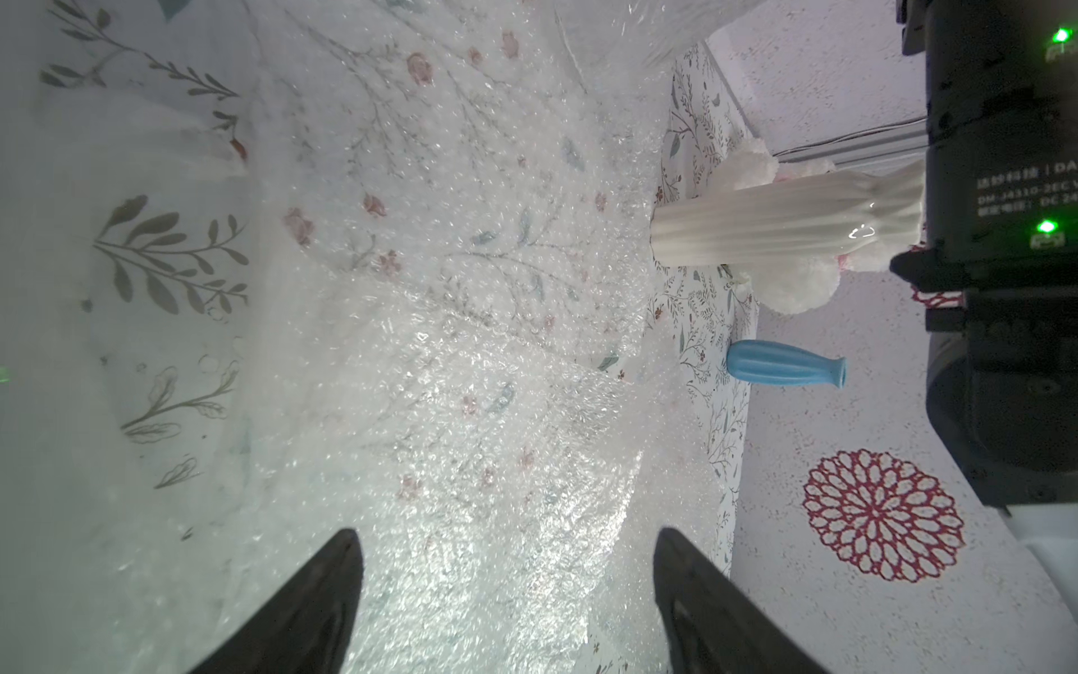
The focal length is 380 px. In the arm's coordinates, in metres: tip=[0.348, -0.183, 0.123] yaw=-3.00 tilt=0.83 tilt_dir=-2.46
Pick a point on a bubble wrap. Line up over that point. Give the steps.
Bubble wrap: at (424, 431)
Spot straight below the gripper: (350, 436)
Error right in the picture ≈ 0.038 m
Error up in the picture ≈ -0.006 m
Picture right, in the arm's axes = (cos(yaw), sin(yaw)) = (cos(-3.00), sin(-3.00)) = (-0.990, -0.141)
Picture up, in the arm's axes = (-sin(yaw), cos(yaw)) = (0.141, -0.990)
Move = error right × picture right + error up × picture up = 0.038 × (-0.990, -0.141) + (-0.006) × (0.141, -0.990) = (-0.038, 0.001) m
New position = tip + move = (0.348, -0.183) + (-0.038, 0.001) = (0.310, -0.182) m
Distance to move = √((-0.038)² + 0.001²) = 0.038 m
Lined up to begin with (within 0.02 m)? 0.038 ≥ 0.02, so no
